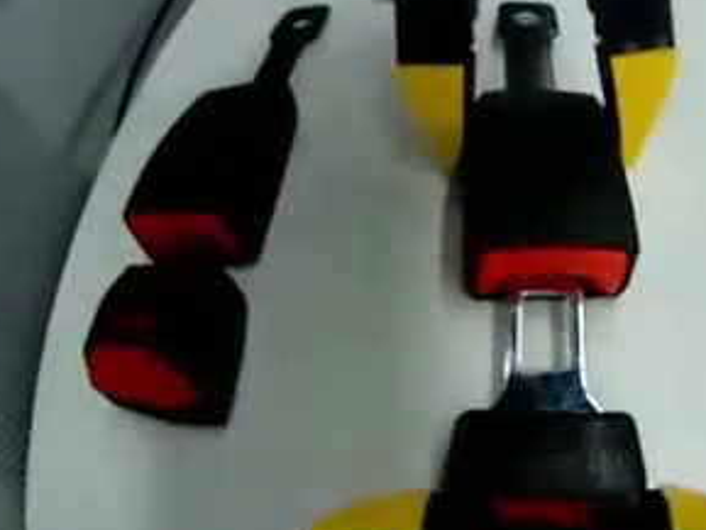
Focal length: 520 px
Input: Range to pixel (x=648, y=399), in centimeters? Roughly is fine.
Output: 13cm
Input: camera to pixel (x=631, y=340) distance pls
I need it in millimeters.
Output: 139mm
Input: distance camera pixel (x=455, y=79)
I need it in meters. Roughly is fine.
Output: 0.14m
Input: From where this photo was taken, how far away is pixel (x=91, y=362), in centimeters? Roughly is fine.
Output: 15cm
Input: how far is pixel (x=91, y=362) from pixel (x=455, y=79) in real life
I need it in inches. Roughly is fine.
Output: 6in
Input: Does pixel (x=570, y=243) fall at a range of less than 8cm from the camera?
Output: No
